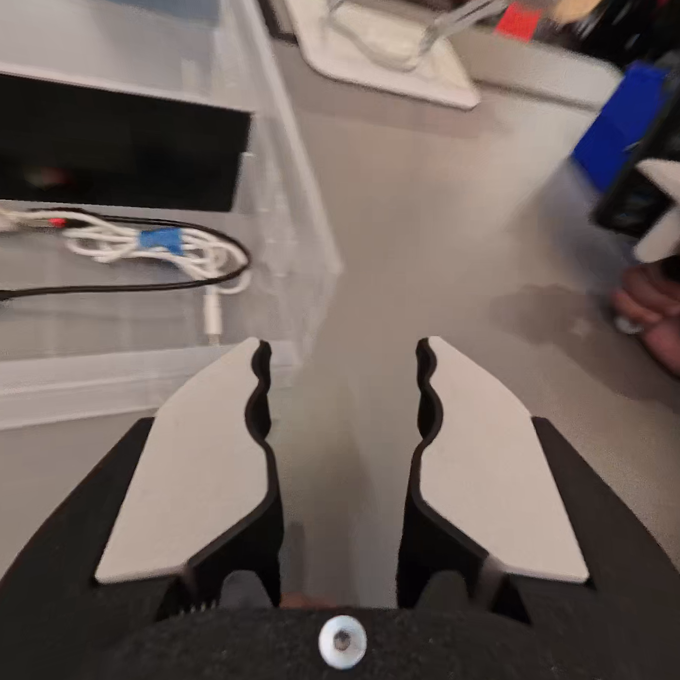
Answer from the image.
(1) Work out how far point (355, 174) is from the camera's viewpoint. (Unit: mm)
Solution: 366 mm
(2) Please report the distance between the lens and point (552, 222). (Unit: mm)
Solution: 432 mm
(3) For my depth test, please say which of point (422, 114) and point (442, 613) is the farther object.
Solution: point (422, 114)
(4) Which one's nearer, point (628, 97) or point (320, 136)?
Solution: point (320, 136)
